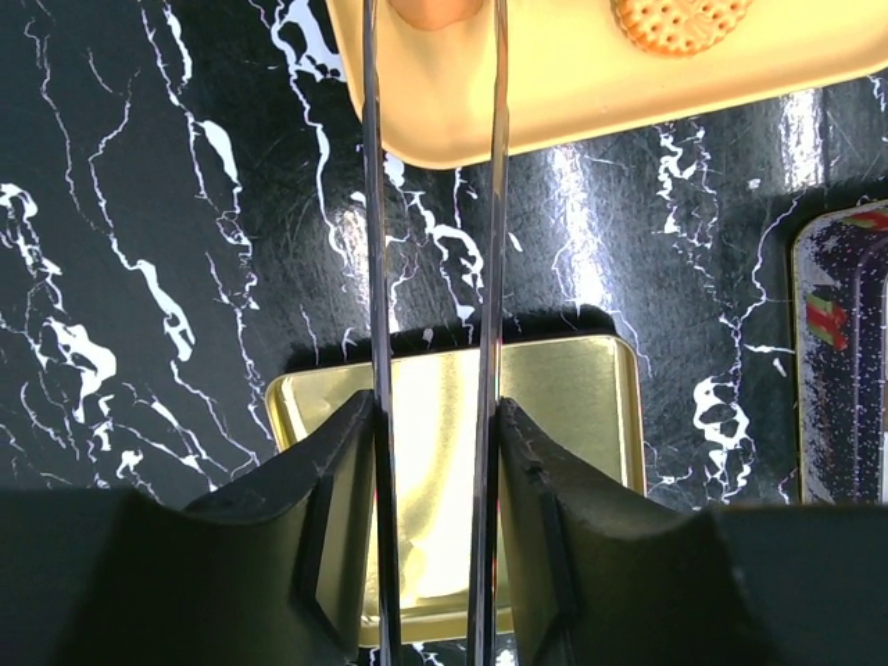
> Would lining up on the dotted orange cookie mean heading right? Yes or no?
Yes.
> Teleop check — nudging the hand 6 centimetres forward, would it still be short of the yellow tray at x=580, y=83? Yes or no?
Yes.
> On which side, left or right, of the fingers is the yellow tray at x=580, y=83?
The answer is right.
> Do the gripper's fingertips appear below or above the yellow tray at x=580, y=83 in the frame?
In the frame, the gripper's fingertips are below the yellow tray at x=580, y=83.
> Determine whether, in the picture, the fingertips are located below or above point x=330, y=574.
In the picture, the fingertips are above point x=330, y=574.
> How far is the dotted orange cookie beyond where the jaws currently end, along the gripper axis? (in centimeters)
I'd say 12.9 centimetres.
